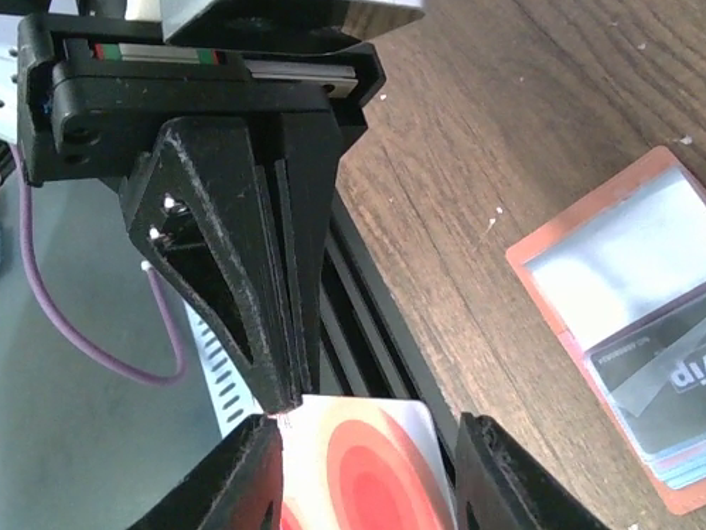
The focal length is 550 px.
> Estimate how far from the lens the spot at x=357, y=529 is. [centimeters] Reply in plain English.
I'd estimate 13.1 centimetres.
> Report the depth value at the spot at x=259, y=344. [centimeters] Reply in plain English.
Around 14.5 centimetres.
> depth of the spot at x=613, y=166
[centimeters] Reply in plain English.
Its depth is about 31.6 centimetres.
